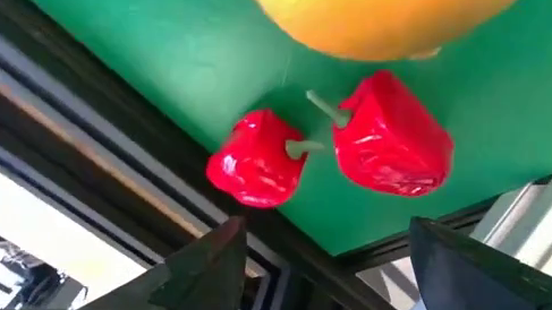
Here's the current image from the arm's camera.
The separation between the fingertips and the yellow-orange fruit located at (383, 7) measures 7 cm.
